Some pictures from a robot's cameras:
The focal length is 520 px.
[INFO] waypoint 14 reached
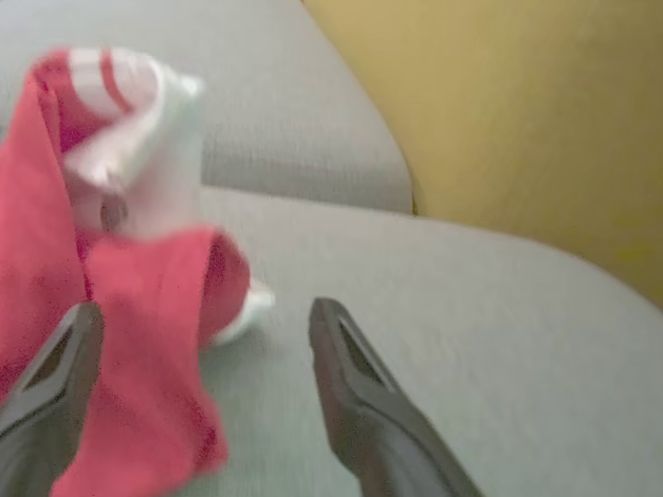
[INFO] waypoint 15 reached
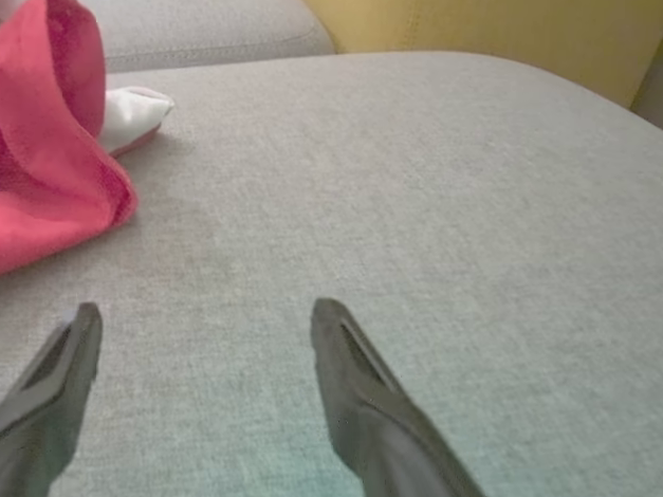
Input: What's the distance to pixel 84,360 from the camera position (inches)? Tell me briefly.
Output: Roughly 3.4 inches.
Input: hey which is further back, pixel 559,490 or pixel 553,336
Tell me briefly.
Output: Probably pixel 553,336.
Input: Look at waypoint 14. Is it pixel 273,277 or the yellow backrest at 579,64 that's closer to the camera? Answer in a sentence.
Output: Pixel 273,277 is nearer.
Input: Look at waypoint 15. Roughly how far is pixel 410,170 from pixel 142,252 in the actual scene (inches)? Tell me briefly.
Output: Just about 5.2 inches.
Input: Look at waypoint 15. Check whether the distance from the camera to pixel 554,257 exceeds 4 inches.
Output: Yes.
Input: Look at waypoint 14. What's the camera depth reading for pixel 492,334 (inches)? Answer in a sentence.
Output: The depth is 11.4 inches.
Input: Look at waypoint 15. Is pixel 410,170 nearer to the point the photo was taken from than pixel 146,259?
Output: No.
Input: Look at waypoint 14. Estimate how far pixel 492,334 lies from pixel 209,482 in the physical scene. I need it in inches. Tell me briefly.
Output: approx 7.0 inches
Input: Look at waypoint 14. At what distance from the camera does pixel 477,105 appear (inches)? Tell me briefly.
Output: Approximately 21.1 inches.
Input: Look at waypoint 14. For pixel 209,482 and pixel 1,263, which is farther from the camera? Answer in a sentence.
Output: Pixel 209,482 is the more distant one.
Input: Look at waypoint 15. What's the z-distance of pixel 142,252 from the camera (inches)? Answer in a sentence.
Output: The depth is 7.3 inches.
